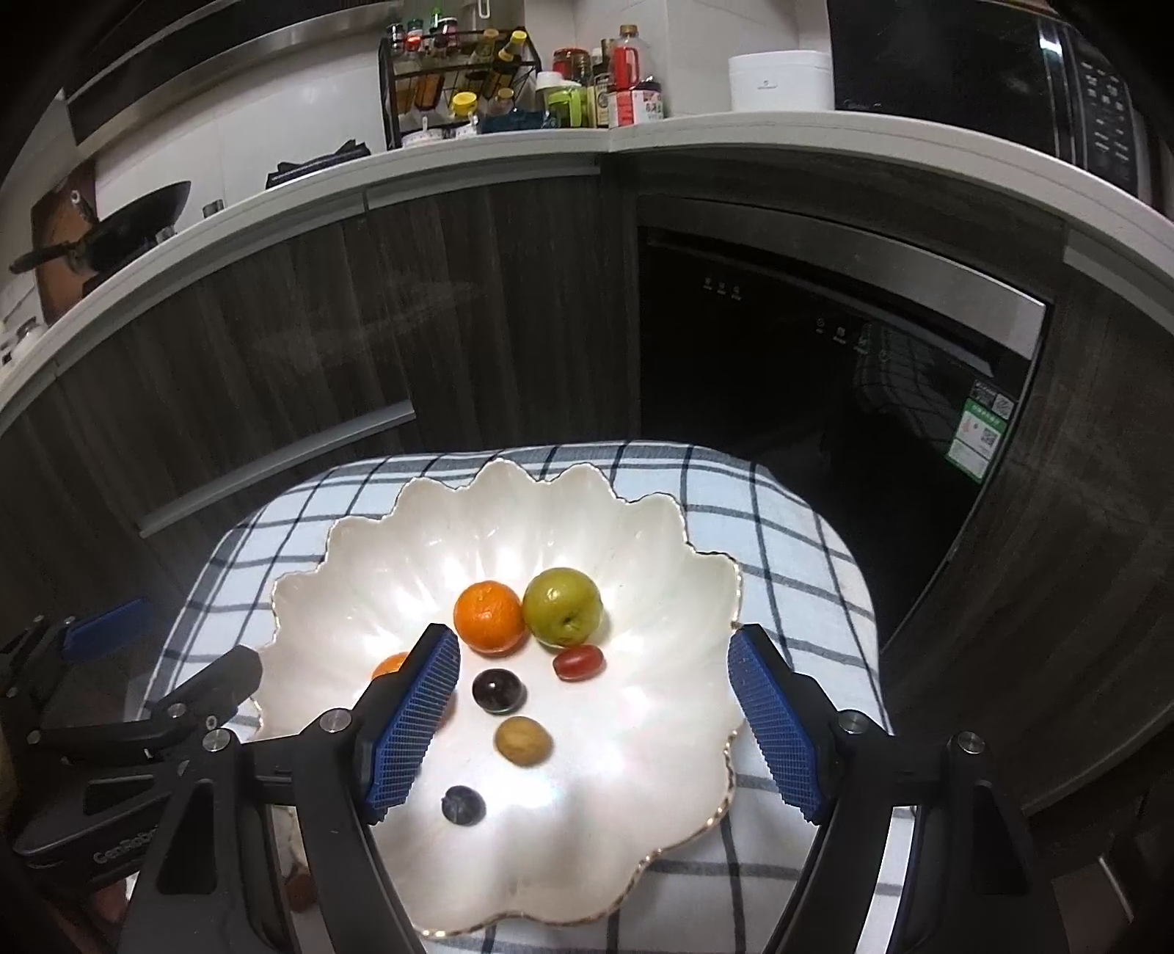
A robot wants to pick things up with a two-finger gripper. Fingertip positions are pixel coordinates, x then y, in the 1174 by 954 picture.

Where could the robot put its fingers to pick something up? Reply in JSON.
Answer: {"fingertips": [[515, 583], [519, 666]]}

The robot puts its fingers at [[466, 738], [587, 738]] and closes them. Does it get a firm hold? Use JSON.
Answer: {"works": true}

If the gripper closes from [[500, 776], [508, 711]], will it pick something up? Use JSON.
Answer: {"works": false, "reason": "blocked"}

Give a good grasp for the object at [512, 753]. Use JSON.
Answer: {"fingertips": [[488, 747], [562, 746]]}

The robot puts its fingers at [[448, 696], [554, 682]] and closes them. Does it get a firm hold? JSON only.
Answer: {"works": true}

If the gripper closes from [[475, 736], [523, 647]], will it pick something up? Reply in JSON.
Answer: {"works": false, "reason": "blocked"}

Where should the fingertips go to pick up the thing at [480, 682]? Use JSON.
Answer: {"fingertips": [[447, 696], [557, 695]]}

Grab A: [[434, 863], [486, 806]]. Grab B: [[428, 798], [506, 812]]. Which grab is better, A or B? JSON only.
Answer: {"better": "B", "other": "finger_hits_object"}

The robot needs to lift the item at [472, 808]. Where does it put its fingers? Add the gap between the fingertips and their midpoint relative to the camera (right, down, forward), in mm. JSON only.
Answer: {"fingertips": [[427, 826], [504, 786]], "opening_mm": 49, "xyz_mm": [-66, 156, 190]}

